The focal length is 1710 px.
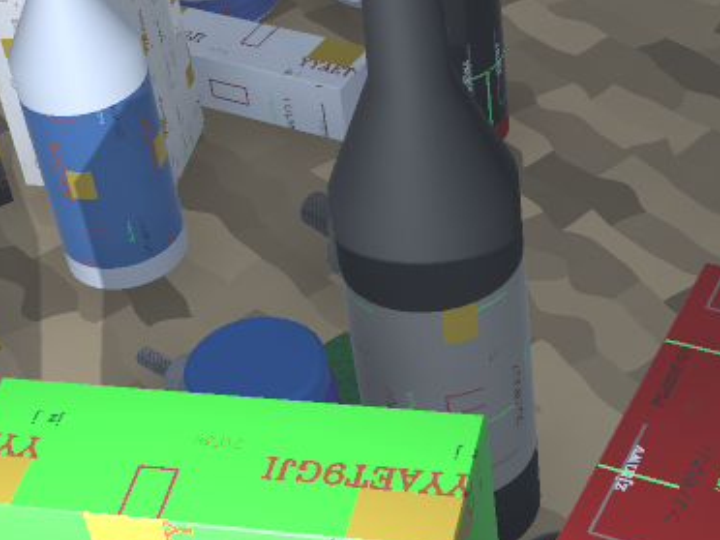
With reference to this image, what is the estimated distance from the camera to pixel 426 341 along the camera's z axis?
0.681 meters

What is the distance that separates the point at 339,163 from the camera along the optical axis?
667 millimetres

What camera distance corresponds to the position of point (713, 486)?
0.499 meters

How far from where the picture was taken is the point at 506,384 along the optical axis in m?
0.710

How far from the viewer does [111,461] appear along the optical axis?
538 mm

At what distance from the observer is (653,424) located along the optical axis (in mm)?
521

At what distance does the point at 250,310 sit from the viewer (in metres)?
0.917

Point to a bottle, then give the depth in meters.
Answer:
[432, 219], 0.646 meters

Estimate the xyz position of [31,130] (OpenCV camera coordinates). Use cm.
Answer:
(-17.2, -7.3, 89.2)

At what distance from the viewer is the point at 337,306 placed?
0.911 m
